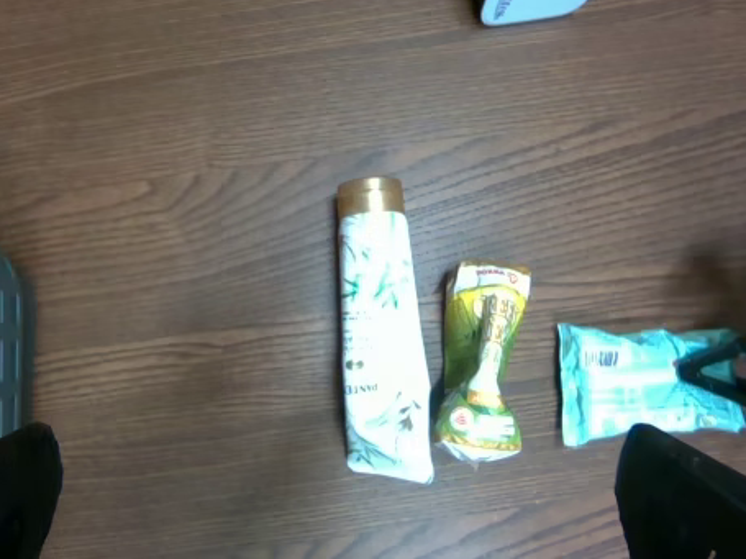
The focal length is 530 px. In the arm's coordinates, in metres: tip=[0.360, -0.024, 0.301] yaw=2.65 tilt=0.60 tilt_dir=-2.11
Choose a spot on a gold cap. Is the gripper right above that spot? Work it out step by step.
Gold cap: pixel (368, 195)
Going straight down, the gripper lands at: (312, 369)
Offset right in the image ≈ 0.038 m
Offset up in the image ≈ 0.122 m
Image right, in the arm's axes = (cos(yaw), sin(yaw)) = (cos(2.65), sin(2.65)) = (-0.882, 0.472)
Image up, in the arm's axes = (-sin(yaw), cos(yaw)) = (-0.472, -0.882)
Move = offset right × image right + offset up × image up = 0.038 × (-0.882, 0.472) + 0.122 × (-0.472, -0.882) = (-0.091, -0.090) m
Target = tip + move = (0.360, -0.024) + (-0.091, -0.090) = (0.269, -0.114) m
Length of the move = √((-0.091)² + (-0.090)²) = 0.128 m
Lined up (within 0.02 m)? 0.128 ≥ 0.02, so no
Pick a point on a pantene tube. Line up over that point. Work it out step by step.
Pantene tube: pixel (382, 346)
Going straight down, the gripper lands at: (312, 369)
Offset right in the image ≈ 0.047 m
Offset up in the image ≈ 0.017 m
Image right, in the arm's axes = (cos(yaw), sin(yaw)) = (cos(2.65), sin(2.65)) = (-0.882, 0.472)
Image up, in the arm's axes = (-sin(yaw), cos(yaw)) = (-0.472, -0.882)
Move = offset right × image right + offset up × image up = 0.047 × (-0.882, 0.472) + 0.017 × (-0.472, -0.882) = (-0.049, 0.007) m
Target = tip + move = (0.360, -0.024) + (-0.049, 0.007) = (0.311, -0.017) m
Length of the move = √((-0.049)² + 0.007²) = 0.049 m
Lined up to begin with (within 0.02 m)? 0.049 ≥ 0.02, so no
